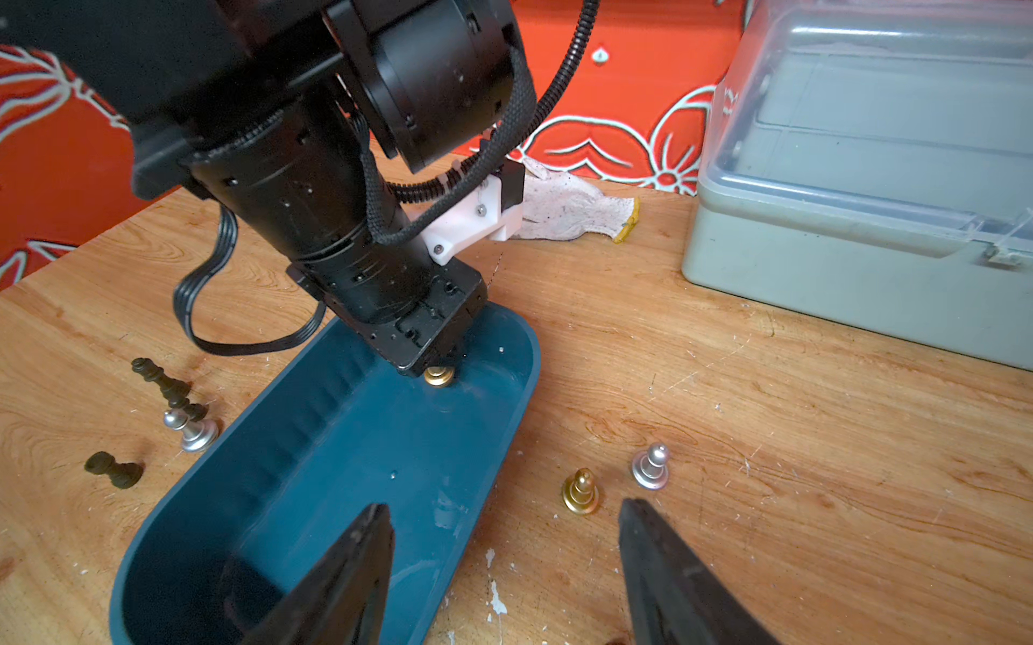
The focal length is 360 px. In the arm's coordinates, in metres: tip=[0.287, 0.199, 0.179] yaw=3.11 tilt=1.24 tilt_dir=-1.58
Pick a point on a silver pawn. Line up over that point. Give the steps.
Silver pawn: pixel (651, 460)
Where the gripper would land: (521, 615)
Offset right in the image ≈ 0.086 m
Offset up in the image ≈ 0.072 m
Image right, in the arm's axes = (cos(yaw), sin(yaw)) = (cos(3.11), sin(3.11)) = (-1.000, 0.032)
Image up, in the arm's axes = (-sin(yaw), cos(yaw)) = (-0.032, -1.000)
Move = offset right × image right + offset up × image up = 0.086 × (-1.000, 0.032) + 0.072 × (-0.032, -1.000) = (-0.088, -0.069) m
New position = tip + move = (0.287, 0.199) + (-0.088, -0.069) = (0.199, 0.130) m
Distance to move = √((-0.088)² + (-0.069)²) = 0.112 m
Already lined up (within 0.02 m)? 0.112 ≥ 0.02, so no
